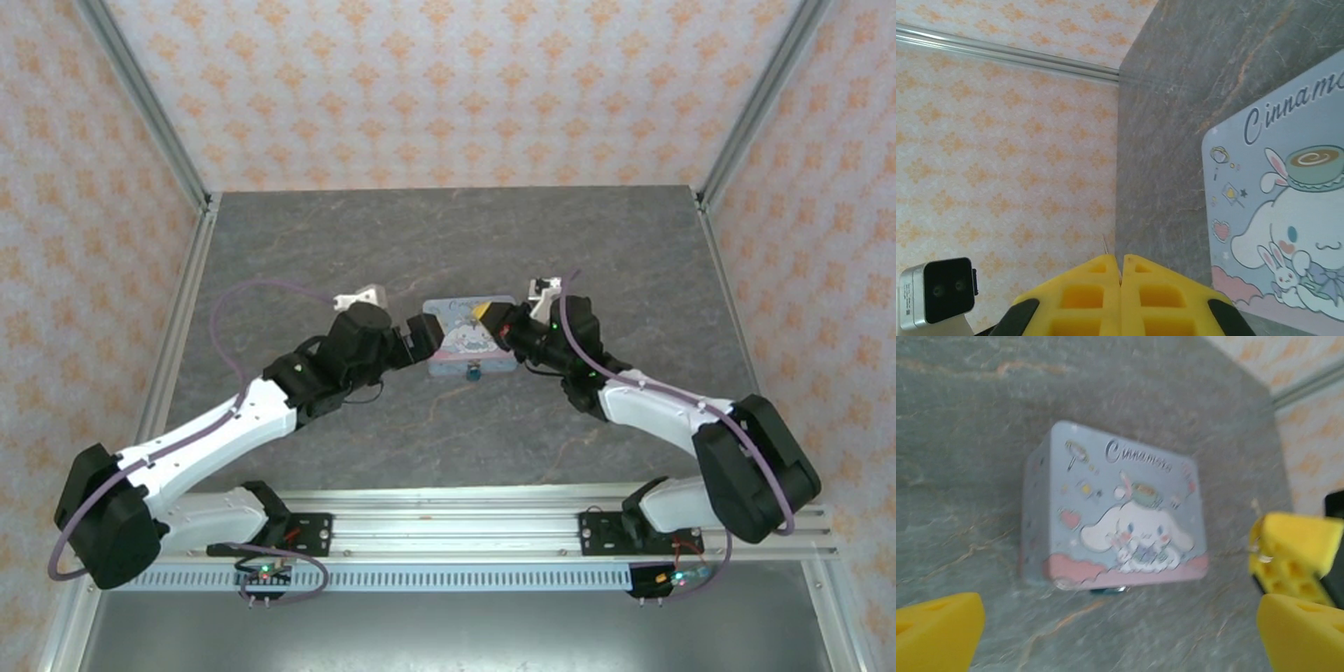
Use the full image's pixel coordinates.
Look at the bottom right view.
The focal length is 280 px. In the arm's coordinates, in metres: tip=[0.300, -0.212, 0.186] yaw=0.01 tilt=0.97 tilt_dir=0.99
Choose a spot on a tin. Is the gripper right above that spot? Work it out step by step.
Tin: at (1113, 511)
Spot straight below the gripper: (989, 598)
Offset right in the image ≈ 0.069 m
Offset up in the image ≈ 0.067 m
Image right, in the arm's axes = (cos(yaw), sin(yaw)) = (cos(0.01), sin(0.01)) = (1.000, 0.010)
Image up, in the arm's axes = (-sin(yaw), cos(yaw)) = (-0.010, 1.000)
Move = offset right × image right + offset up × image up = 0.069 × (1.000, 0.010) + 0.067 × (-0.010, 1.000) = (0.068, 0.068) m
Goal = tip + move = (0.300, -0.212) + (0.068, 0.068) = (0.368, -0.144) m
Distance to move = √(0.068² + 0.068²) = 0.096 m
Lined up (within 0.02 m)? 0.096 ≥ 0.02, so no
